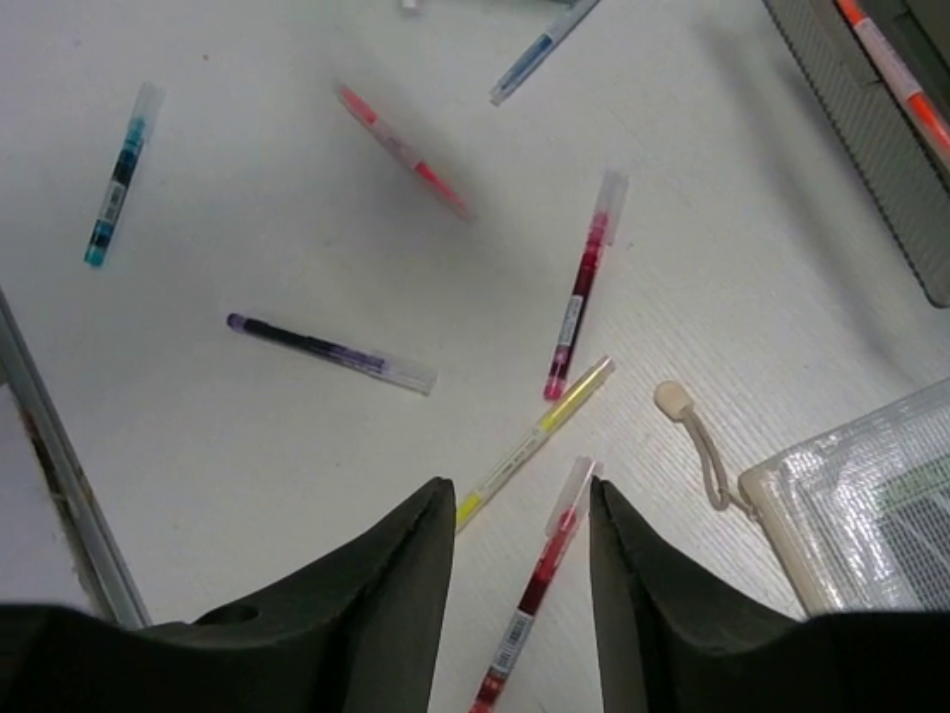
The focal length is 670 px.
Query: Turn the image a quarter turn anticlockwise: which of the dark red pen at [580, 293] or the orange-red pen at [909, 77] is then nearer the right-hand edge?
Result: the dark red pen
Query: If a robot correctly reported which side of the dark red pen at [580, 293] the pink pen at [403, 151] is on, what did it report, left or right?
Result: left
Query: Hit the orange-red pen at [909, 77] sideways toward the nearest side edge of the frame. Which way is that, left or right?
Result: right
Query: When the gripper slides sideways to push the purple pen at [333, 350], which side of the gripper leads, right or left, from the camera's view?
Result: left
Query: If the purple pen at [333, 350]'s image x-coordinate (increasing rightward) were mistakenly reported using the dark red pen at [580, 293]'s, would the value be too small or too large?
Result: too large
